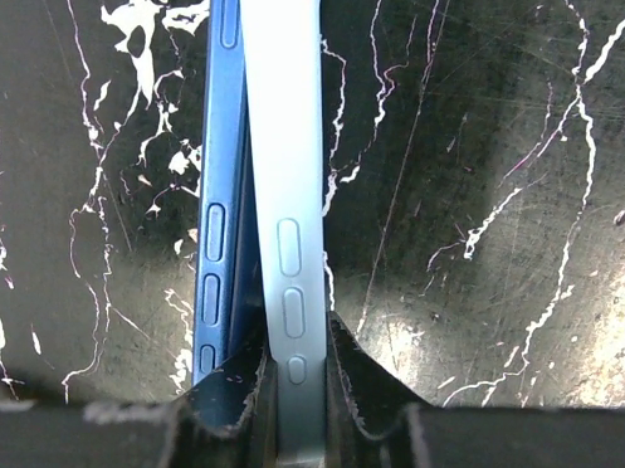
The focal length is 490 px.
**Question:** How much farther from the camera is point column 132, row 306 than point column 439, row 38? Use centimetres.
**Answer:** 4.6 cm

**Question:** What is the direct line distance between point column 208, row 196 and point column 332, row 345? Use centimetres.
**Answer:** 4.5 cm

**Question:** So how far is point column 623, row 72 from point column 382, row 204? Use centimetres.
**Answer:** 7.7 cm

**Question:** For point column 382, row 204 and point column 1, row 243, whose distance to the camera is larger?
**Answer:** point column 1, row 243

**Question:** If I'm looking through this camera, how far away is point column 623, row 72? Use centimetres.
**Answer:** 14.0 cm

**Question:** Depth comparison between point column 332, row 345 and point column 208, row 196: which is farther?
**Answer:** point column 332, row 345

